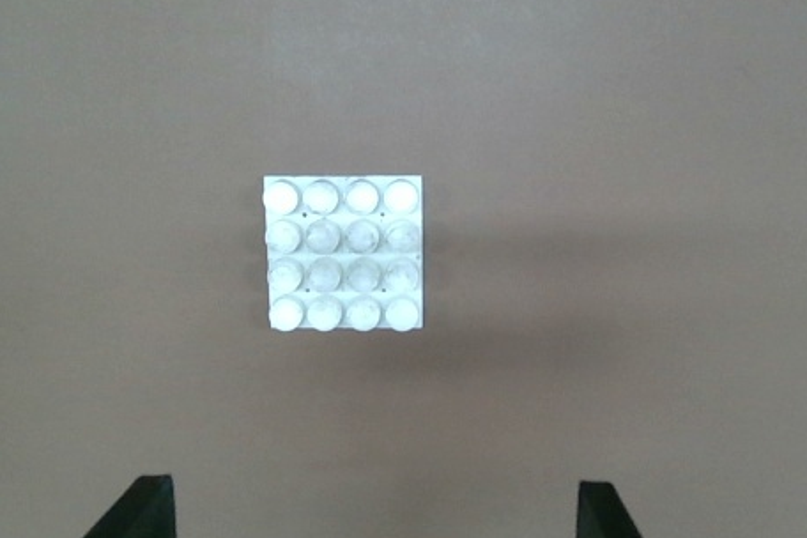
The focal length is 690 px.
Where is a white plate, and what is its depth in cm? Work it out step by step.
Position in the image: (344, 255)
Endpoints: (266, 253), (422, 253)
Size in pixels = 422 - 266 = 156 px
True size ≈ 12.6 cm
Distance = focal length · true size / size in pixels = 690 · 12.6 / 156 = 55.7 cm
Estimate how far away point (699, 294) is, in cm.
57.0
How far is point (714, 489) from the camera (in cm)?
60.3
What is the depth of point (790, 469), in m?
0.599
